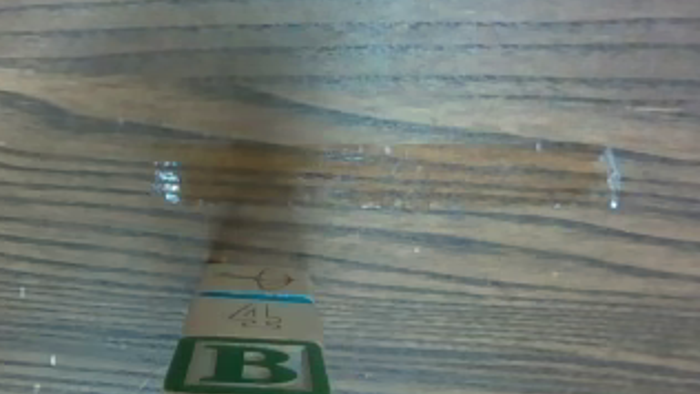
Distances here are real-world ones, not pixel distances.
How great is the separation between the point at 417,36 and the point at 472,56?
0.016 meters

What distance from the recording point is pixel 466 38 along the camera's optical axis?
206 mm

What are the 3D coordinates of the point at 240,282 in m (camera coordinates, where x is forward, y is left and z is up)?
(0.187, 0.029, -0.022)

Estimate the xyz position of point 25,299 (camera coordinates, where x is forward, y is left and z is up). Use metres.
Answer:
(0.200, 0.096, -0.030)

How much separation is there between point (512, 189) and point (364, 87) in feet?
0.168

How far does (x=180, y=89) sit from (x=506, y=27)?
0.294 feet

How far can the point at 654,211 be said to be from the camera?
8.61 inches

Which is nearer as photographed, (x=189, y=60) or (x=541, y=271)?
(x=189, y=60)

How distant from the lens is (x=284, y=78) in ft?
0.660

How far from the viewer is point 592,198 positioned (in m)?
0.216

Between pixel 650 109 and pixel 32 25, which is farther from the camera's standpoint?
pixel 650 109

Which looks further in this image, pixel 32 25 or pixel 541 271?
pixel 541 271

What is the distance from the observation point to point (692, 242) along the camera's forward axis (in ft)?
0.726

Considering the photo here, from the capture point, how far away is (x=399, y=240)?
0.693ft

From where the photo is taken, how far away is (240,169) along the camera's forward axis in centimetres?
20.3

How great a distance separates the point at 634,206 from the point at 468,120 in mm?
54

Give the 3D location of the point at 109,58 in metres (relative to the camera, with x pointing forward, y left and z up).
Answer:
(0.195, 0.066, 0.038)

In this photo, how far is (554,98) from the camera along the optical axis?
0.211 metres

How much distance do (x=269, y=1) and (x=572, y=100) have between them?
8.7 centimetres

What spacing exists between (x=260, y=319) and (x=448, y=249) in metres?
0.073

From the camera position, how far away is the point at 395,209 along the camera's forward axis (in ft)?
0.688
